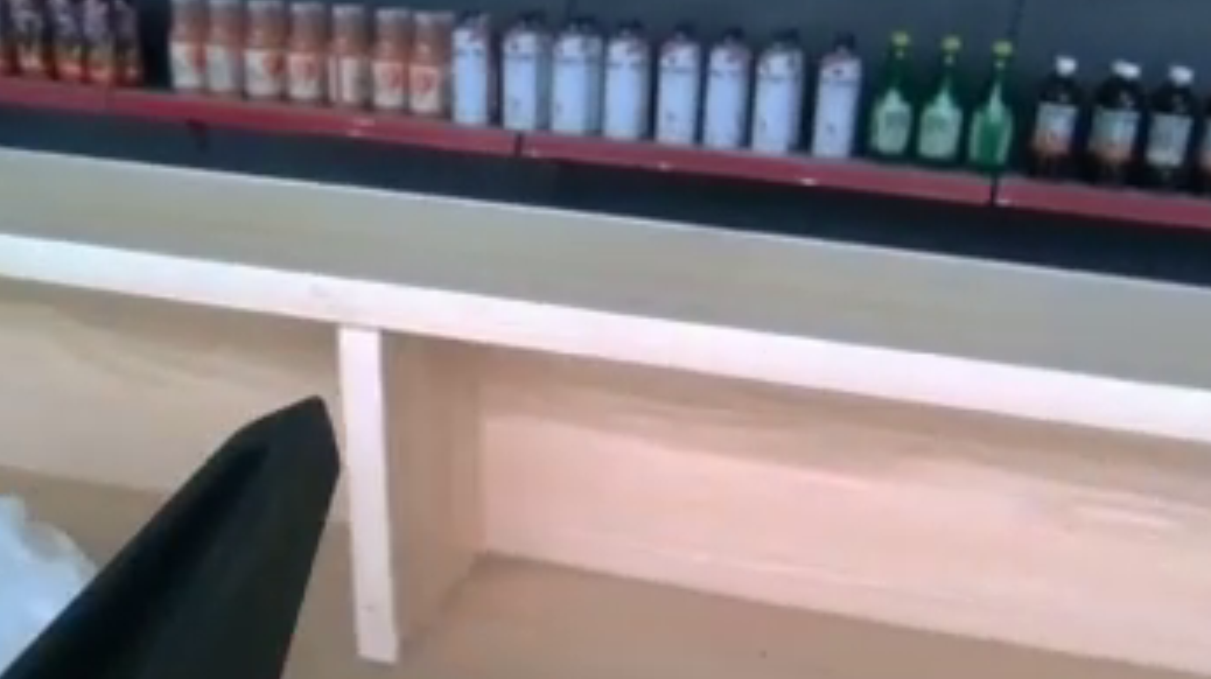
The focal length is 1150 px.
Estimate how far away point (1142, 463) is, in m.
0.469
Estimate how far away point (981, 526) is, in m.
0.496
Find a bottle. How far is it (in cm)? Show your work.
Position in the image: (1174, 110)
Endpoints: (1161, 186), (1177, 68)
Apparent size = sqrt((1177 - 1161)^2 + (186 - 68)^2) = 119 px
Physical size: about 17.3 cm
Distance = focal length * physical size / apparent size = 1150 * 17.3 / 119 = 167.2 cm
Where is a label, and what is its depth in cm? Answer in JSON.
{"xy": [684, 57], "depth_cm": 181.5}
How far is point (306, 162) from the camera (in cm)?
208.8
